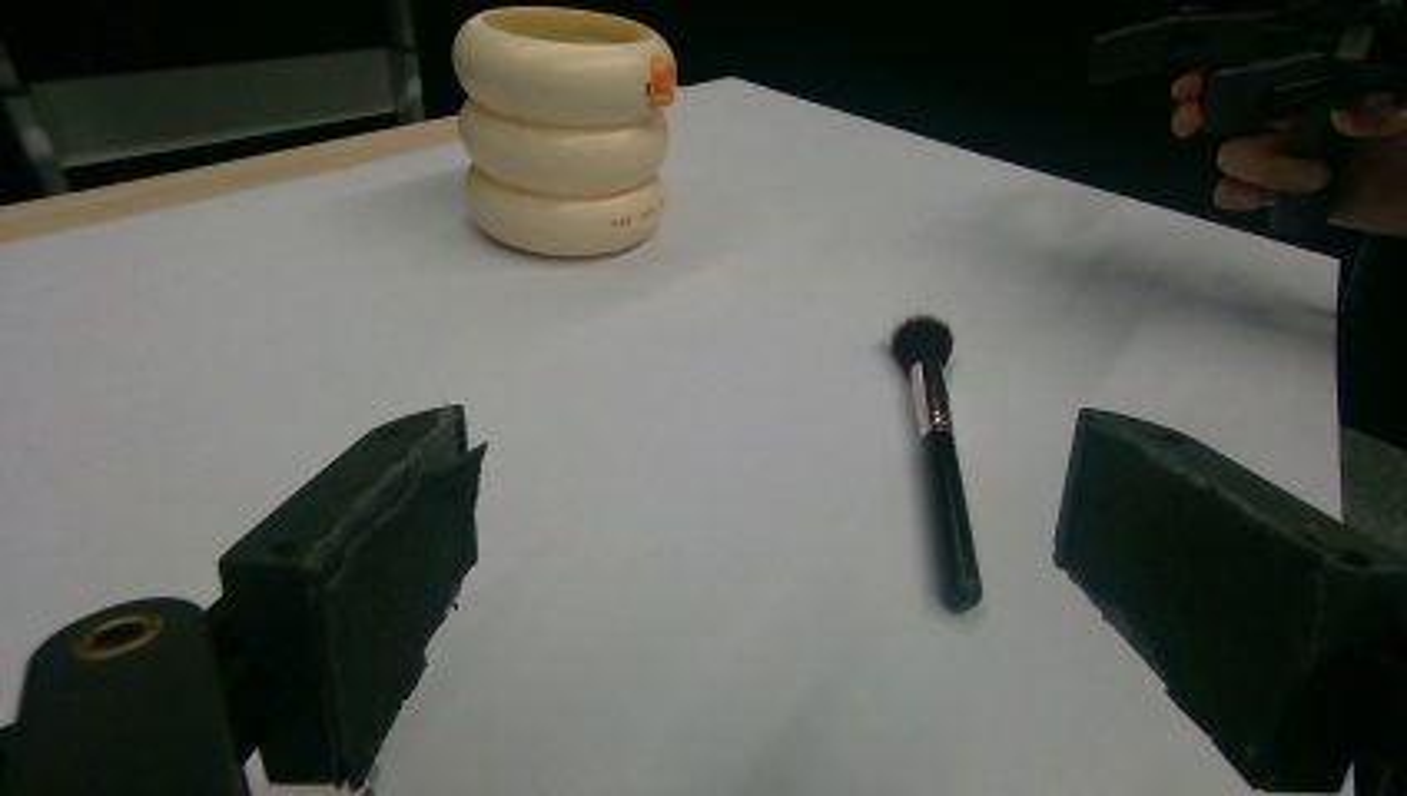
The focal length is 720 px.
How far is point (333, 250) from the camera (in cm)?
34.3
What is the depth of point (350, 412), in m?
0.256
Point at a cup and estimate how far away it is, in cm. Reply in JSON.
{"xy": [565, 71], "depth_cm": 30.4}
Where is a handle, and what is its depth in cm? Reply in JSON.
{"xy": [954, 555], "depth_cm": 22.2}
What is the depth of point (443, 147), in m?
0.457
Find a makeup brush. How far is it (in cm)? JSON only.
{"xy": [920, 346], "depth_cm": 30.8}
